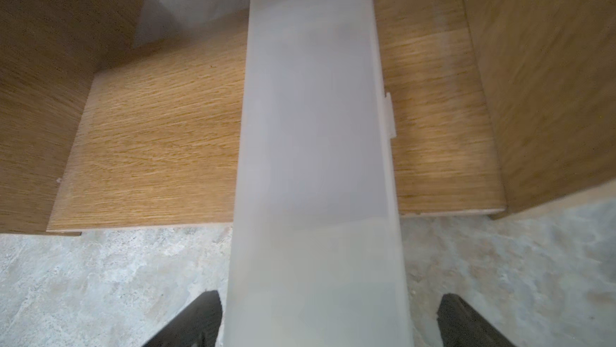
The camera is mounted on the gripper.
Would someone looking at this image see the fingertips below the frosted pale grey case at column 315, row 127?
Yes.
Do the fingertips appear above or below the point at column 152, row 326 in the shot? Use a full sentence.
The fingertips appear above the point at column 152, row 326 in the shot.
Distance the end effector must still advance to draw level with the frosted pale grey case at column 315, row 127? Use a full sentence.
Moving straight along its axis, the tool tip reaches the level of the frosted pale grey case at column 315, row 127 after 0.042 metres.
